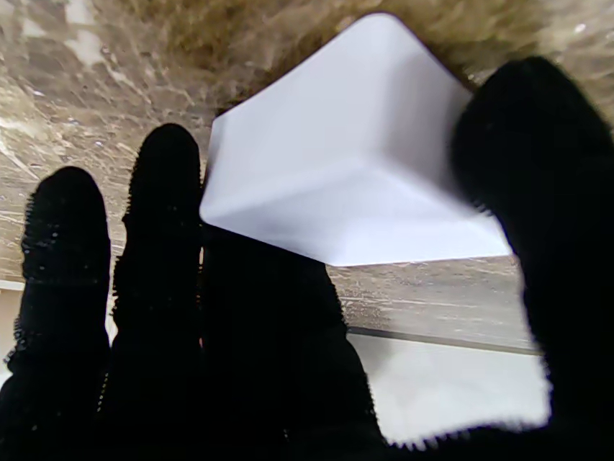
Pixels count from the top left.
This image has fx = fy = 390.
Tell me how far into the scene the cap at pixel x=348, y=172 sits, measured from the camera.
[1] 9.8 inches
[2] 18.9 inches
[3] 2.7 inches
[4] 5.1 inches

3

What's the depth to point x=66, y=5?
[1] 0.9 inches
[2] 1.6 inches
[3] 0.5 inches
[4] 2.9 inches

4

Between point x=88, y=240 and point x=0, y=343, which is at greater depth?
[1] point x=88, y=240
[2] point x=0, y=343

2

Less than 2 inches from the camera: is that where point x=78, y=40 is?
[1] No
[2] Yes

1

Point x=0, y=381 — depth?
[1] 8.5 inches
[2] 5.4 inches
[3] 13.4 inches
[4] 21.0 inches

4

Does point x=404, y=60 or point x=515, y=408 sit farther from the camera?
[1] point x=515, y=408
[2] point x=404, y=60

1

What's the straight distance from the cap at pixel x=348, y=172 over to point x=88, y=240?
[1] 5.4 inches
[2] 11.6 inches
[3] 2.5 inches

3

